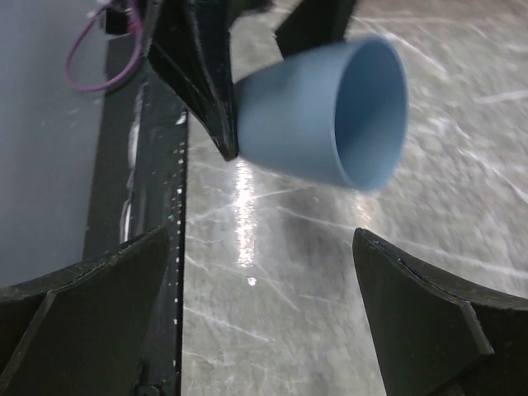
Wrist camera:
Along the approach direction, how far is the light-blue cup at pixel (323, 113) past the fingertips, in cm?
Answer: 3.4 centimeters
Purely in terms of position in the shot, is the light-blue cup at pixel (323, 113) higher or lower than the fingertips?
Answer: higher
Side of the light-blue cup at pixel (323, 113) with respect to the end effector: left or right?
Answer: right
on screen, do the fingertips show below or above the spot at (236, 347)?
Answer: above
